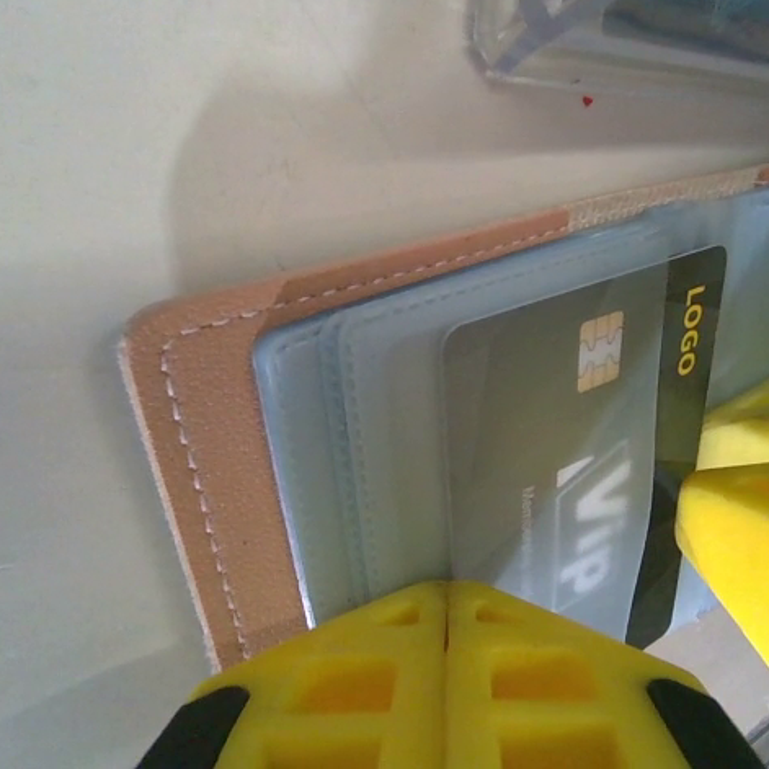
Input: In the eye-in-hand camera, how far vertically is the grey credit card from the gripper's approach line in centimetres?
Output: 2.9 up
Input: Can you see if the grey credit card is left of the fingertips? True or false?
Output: false
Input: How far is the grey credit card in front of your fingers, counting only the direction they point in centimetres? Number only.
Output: 1.4
